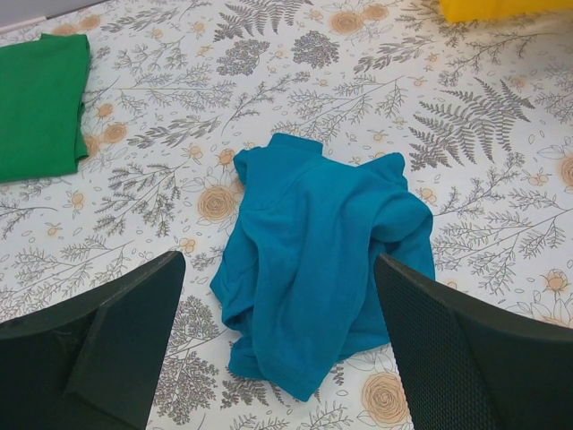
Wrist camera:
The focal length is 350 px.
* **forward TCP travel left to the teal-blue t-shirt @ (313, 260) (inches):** 2.2
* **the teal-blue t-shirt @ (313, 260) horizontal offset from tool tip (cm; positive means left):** -2.6
